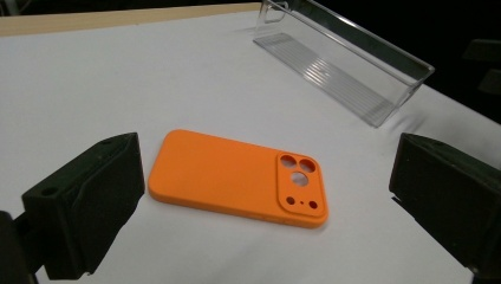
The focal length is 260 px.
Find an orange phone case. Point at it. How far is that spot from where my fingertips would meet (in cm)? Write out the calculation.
Where the fingertips would meet: pixel (273, 146), depth ≈ 11.2 cm
Orange phone case: pixel (220, 174), depth ≈ 22.3 cm
Ahead = object depth − fingertip depth = 22.3 − 11.2 = 11.1 cm
Right of the fingertips ≈ -3.6 cm
Down from the fingertips ≈ 2.6 cm
Distance = √(ahead² + right² + down²) = √(11.1² + (-3.6)² + 2.6²) = 12.0 cm
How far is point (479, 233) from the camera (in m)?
0.06
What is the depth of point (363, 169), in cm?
28.9
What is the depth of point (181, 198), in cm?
20.0
